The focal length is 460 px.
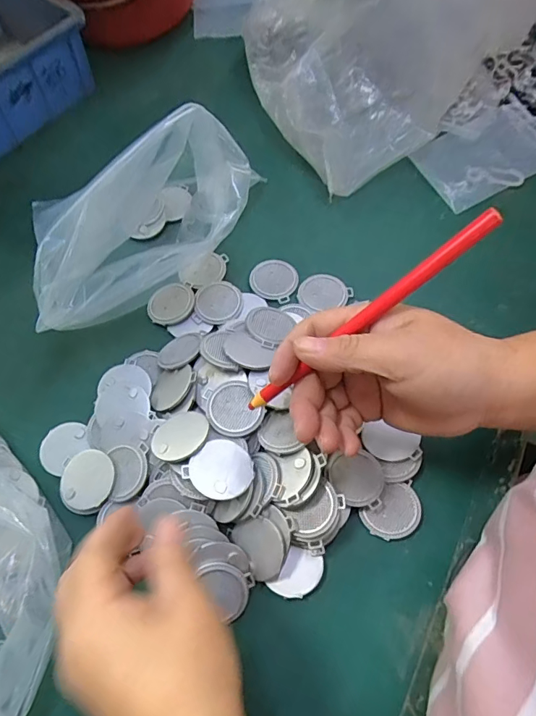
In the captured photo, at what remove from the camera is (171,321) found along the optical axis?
1.243 ft

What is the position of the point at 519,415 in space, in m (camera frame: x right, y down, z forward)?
(0.136, 0.034, 0.255)

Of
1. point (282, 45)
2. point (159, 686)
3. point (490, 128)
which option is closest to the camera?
point (159, 686)

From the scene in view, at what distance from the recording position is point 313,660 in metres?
0.26

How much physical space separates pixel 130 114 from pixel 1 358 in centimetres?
30.1

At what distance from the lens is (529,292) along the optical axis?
39.3 cm

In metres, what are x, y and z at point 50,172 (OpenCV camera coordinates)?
(-0.216, -0.177, 0.467)

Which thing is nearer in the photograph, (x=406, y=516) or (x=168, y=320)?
(x=406, y=516)

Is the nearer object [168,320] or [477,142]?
[168,320]

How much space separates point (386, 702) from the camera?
25.4 centimetres

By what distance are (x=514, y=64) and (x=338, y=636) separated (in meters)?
0.56

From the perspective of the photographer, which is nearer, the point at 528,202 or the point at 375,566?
the point at 375,566

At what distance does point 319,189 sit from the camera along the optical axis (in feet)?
1.48

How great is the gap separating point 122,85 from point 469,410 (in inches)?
20.05

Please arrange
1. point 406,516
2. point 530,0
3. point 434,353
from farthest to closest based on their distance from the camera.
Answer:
point 530,0, point 406,516, point 434,353

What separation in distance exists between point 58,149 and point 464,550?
0.51 metres

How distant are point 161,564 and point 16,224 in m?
0.37

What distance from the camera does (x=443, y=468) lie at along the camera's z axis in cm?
32.2

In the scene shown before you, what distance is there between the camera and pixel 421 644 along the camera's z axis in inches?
10.62

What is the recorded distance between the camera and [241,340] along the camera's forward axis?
34.1cm

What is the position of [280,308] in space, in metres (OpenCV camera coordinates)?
(0.009, -0.036, 0.384)

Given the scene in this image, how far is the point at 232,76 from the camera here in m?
0.52

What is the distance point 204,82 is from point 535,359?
1.508 feet
